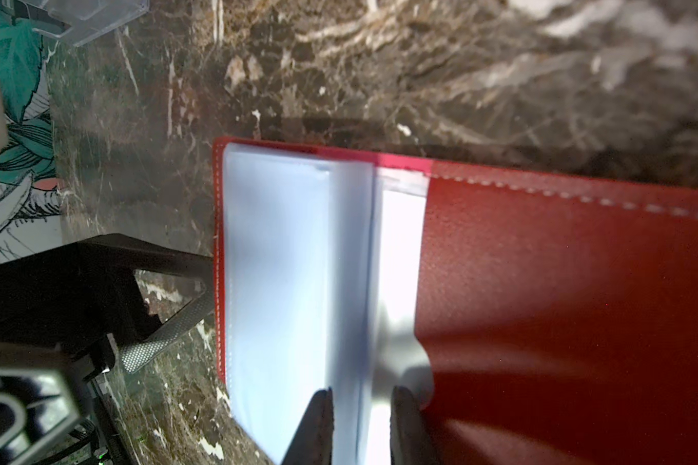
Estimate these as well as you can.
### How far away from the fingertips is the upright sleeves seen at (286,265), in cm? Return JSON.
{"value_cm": 4.2}

